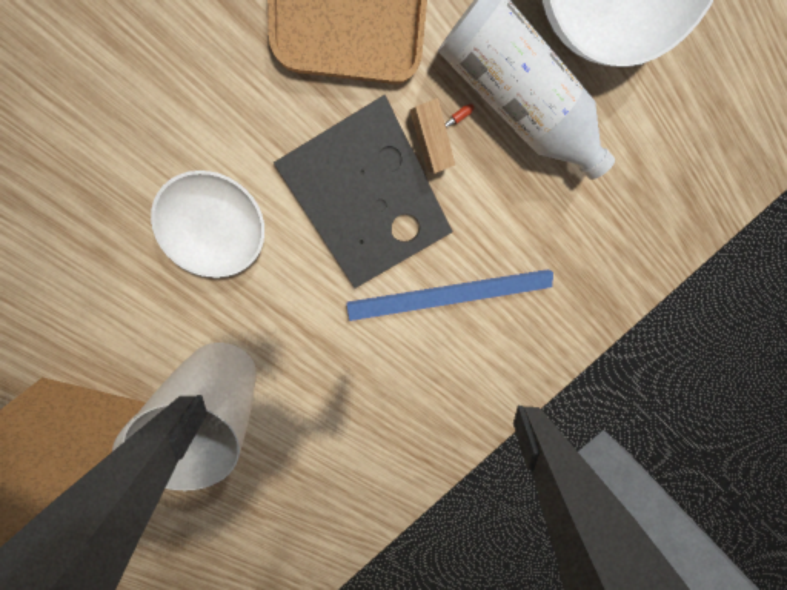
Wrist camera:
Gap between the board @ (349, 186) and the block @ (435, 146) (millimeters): 6
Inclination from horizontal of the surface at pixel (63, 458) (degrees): 90
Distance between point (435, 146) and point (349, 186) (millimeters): 97
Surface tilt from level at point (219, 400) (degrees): 89
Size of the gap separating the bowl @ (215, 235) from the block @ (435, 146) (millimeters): 177
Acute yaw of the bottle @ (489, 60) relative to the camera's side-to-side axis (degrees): 39
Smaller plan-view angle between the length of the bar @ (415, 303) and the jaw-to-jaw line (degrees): 9
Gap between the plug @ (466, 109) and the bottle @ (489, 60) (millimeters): 13
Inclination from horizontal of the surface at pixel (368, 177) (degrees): 2
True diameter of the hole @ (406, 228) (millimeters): 32
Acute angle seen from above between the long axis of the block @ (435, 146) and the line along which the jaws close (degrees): 69
